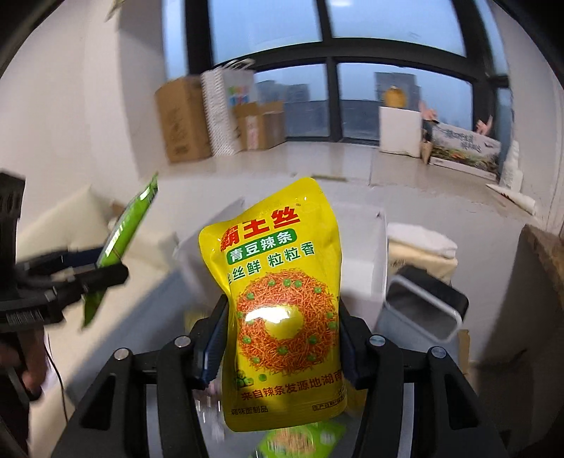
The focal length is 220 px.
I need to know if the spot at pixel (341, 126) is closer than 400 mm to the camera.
No
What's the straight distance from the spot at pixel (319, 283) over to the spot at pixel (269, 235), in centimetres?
3.5 cm
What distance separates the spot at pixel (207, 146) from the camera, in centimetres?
84.0 cm
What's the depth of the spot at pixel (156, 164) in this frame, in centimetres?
85.2 cm
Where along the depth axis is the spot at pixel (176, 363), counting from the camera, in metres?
0.061 m
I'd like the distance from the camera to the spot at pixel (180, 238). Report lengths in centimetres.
86.9 cm
